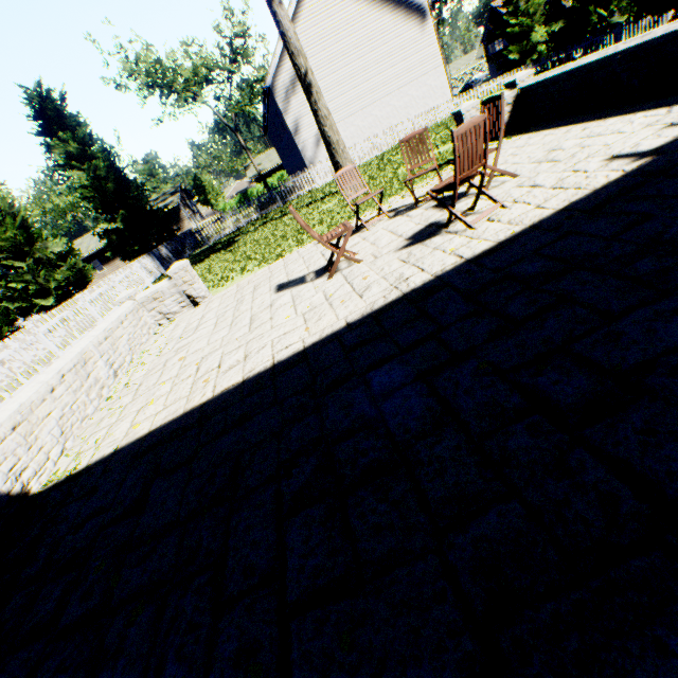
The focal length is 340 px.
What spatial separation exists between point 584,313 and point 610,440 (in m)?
1.01

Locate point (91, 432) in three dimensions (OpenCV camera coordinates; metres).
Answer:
(-3.25, 1.23, 4.45)

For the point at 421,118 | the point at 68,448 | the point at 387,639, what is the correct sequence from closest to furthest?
the point at 387,639 < the point at 68,448 < the point at 421,118

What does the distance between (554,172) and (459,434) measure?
4.41 m

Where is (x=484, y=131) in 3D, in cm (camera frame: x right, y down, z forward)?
(166, -236, 387)

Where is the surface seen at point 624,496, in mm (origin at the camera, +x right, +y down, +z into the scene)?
(1112, 613, 1320)

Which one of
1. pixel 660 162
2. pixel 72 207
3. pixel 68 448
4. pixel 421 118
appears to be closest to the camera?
pixel 660 162

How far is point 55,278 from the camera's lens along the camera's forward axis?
883 inches

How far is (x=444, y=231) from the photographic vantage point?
15.1 ft

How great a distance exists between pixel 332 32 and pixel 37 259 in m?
23.8

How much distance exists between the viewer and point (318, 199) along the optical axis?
15.1 m

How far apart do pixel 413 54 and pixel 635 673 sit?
2665 cm

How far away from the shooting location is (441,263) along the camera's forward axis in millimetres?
3816

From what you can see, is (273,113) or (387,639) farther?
(273,113)

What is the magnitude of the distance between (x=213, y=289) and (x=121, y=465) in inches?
250

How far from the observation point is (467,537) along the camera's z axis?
1.45 metres

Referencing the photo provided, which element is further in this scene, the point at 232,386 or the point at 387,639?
the point at 232,386

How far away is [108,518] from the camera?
2738 millimetres

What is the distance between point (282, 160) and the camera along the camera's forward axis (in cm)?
3681

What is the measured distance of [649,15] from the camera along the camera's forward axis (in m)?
17.0

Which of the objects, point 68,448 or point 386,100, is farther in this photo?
point 386,100

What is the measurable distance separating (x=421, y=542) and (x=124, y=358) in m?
6.48

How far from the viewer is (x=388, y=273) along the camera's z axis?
4270 millimetres
